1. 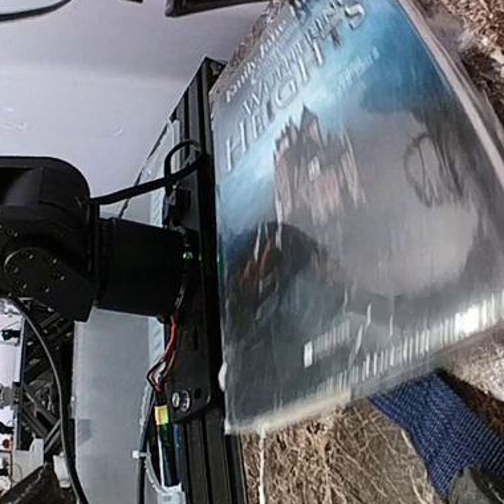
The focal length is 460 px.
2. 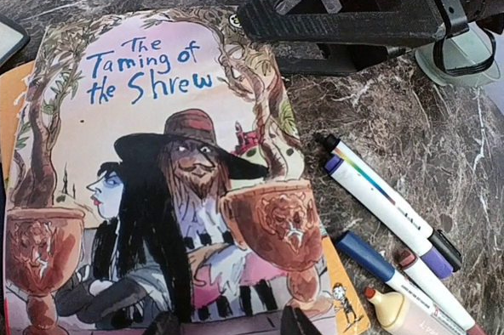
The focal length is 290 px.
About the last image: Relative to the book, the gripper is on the right.
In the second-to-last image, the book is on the right.
